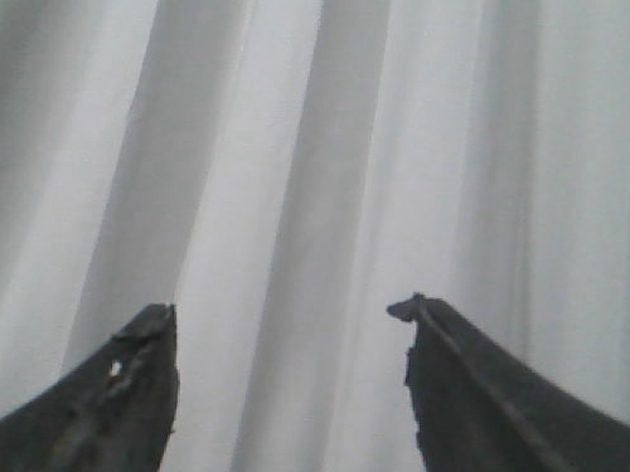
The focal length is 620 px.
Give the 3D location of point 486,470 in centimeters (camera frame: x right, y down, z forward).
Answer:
(2.3, 3.1, 8.6)

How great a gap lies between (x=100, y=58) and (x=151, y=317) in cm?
64.4

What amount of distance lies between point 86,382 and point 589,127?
26.81 inches

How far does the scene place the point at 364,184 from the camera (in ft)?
2.26

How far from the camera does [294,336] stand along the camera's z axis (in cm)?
66.3

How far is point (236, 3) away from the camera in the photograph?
2.299ft

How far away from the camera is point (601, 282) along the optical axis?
652 millimetres

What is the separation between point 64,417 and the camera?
77 millimetres

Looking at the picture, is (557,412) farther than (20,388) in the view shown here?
No

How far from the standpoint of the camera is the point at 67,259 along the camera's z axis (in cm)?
64.1

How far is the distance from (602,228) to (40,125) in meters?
0.61

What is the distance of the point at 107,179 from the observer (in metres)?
0.65

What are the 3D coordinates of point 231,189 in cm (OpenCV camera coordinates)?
(-9.1, -5.0, 66.5)

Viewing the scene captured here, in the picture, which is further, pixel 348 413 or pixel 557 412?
pixel 348 413

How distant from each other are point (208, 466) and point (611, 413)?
0.41 meters

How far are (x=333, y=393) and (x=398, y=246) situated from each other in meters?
0.17

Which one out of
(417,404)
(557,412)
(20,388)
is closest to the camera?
(557,412)

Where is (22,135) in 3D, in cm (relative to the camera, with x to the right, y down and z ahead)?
(-31.8, -10.9, 66.2)

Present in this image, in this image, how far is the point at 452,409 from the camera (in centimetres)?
9.7

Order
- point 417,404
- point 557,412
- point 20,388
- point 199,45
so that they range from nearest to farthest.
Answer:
point 557,412
point 417,404
point 20,388
point 199,45

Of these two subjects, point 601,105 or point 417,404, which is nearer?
point 417,404

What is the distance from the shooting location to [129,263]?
64.7 cm

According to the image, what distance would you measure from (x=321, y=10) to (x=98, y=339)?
422 millimetres
